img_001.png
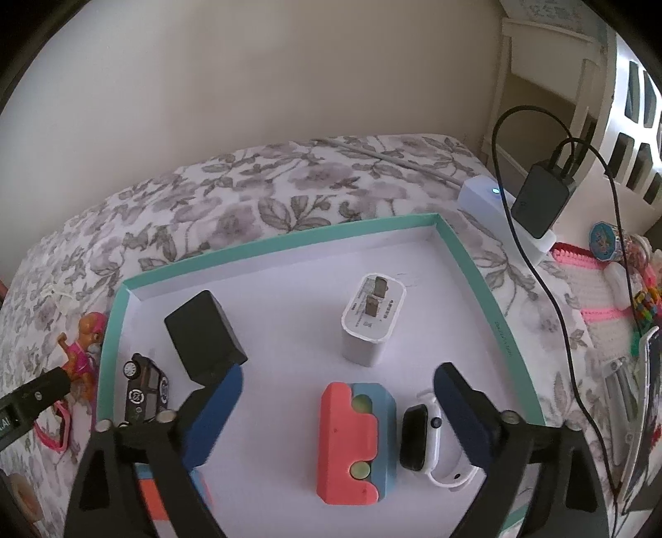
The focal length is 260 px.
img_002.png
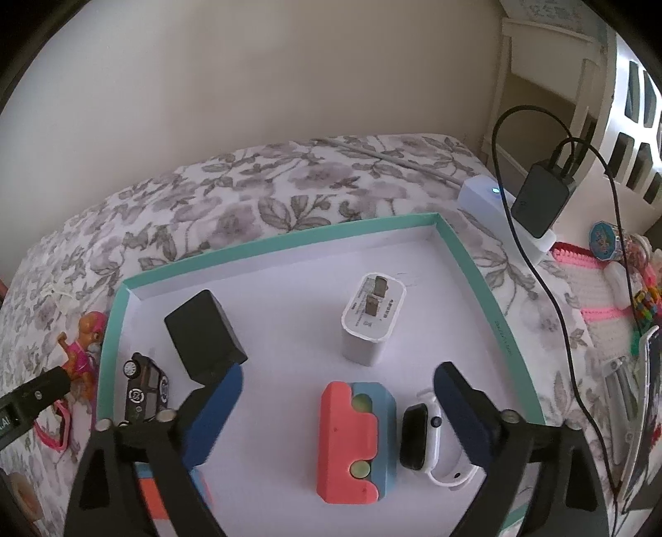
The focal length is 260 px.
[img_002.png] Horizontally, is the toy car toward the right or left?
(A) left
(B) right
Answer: A
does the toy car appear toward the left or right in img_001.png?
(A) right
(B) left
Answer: B
